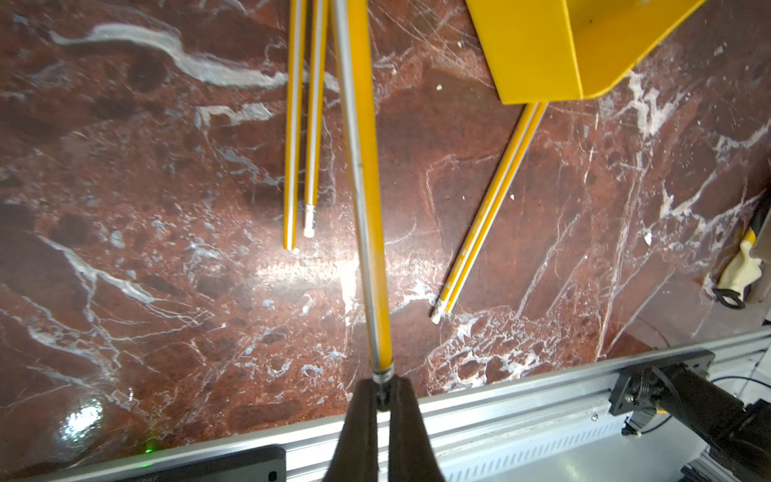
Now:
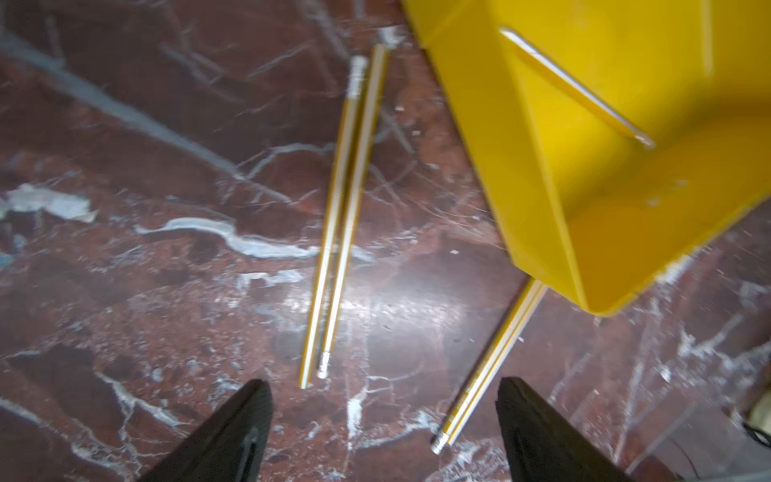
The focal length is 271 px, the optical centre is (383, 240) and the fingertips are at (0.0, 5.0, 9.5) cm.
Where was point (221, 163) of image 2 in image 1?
out of view
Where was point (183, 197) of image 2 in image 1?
out of view
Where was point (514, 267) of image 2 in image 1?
[503, 106]
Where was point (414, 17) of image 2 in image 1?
out of view
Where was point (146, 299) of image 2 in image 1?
[85, 138]
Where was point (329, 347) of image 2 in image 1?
[312, 205]
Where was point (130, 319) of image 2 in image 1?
[69, 165]
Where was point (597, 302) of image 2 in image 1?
[591, 83]
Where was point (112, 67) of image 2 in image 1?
out of view
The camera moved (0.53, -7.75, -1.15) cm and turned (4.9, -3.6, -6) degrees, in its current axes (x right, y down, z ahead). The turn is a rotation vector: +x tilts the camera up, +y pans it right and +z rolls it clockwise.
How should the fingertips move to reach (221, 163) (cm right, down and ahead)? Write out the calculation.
In image 1: out of view, so can't triangulate
Depth by eye ≈ 14.0 cm
Right of the camera ≈ -8.4 cm
Down from the camera ≈ -3.7 cm
From the fingertips = (right, down, depth) - fingertips = (-8.4, -3.7, 14.0) - (0.0, 5.0, 9.5) = (-8.4, -8.7, 4.5) cm
Between the fingers? no
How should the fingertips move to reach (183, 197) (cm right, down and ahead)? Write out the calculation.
In image 1: out of view, so can't triangulate
Depth by eye ≈ 14.1 cm
Right of the camera ≈ -10.5 cm
Down from the camera ≈ -2.1 cm
From the fingertips = (right, down, depth) - fingertips = (-10.5, -2.1, 14.1) - (0.0, 5.0, 9.5) = (-10.5, -7.1, 4.6) cm
Between the fingers? no
